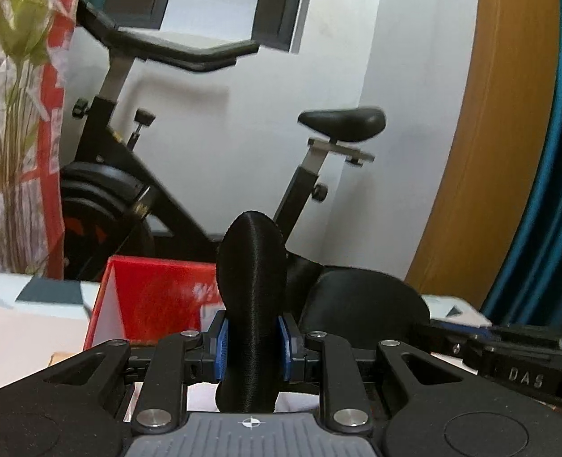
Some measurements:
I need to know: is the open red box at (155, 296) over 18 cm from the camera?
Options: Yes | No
Yes
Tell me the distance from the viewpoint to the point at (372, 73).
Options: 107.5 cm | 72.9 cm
107.5 cm
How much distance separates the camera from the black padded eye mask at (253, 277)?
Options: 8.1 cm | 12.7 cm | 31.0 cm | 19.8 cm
12.7 cm
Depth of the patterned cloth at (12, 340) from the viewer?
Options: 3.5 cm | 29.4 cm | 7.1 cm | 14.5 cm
29.4 cm
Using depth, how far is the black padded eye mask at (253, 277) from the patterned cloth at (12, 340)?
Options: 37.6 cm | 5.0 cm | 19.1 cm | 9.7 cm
37.6 cm
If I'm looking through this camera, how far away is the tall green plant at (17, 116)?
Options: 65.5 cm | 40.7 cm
40.7 cm
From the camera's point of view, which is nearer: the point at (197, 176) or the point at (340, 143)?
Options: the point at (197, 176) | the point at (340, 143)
the point at (340, 143)
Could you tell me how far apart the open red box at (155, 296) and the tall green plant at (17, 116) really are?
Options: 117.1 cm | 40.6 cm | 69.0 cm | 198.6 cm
40.6 cm
